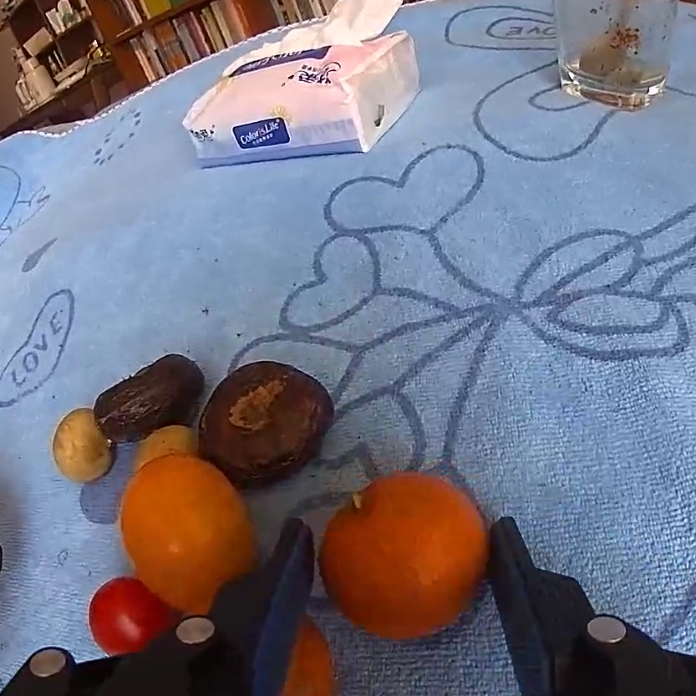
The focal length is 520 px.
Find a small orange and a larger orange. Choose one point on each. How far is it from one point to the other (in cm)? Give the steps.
Small orange: pixel (403, 556), depth ≈ 10.1 cm
Larger orange: pixel (185, 522), depth ≈ 11.8 cm
Difference across the image ≈ 5.4 cm
Depth difference = 11.8 − 10.1 = 1.7 cm
Distance = √(difference across the image² + depth difference²) = √(5.4² + 1.7²) = 5.7 cm
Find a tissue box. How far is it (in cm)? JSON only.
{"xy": [323, 100], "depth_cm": 22.9}
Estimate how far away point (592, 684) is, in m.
0.067
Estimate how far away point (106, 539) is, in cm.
15.7
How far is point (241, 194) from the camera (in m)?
0.258
